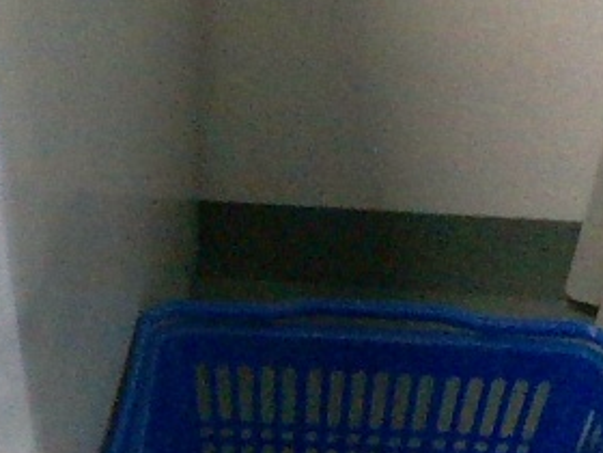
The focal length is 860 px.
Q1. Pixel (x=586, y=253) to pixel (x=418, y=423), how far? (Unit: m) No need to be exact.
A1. 0.48

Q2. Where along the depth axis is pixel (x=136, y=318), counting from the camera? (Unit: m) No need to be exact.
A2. 0.64

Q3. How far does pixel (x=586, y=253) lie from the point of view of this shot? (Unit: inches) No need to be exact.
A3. 41

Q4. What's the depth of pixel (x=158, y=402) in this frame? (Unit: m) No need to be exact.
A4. 0.54

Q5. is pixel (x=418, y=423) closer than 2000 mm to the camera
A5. yes

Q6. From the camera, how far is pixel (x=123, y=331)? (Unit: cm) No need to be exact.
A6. 57

